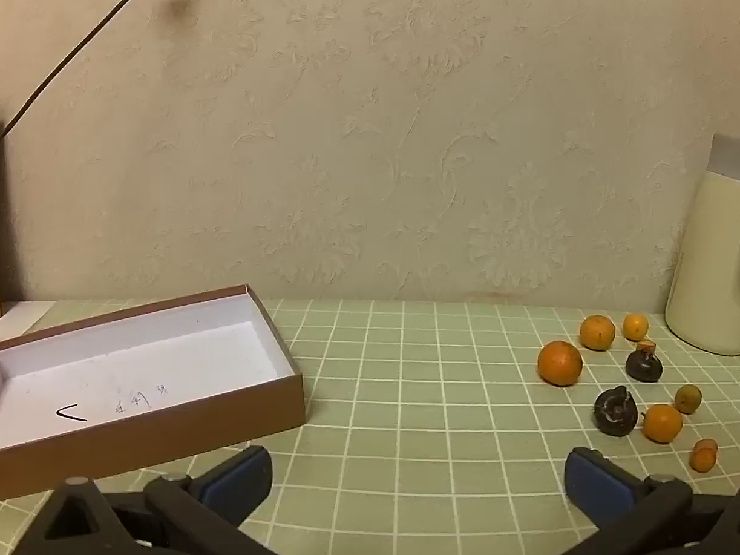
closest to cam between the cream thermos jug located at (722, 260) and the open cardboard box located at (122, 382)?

open cardboard box

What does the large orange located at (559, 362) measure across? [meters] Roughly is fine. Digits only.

0.04

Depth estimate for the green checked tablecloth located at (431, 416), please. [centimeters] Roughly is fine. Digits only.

35

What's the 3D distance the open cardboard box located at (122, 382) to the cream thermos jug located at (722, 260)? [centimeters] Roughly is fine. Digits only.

64

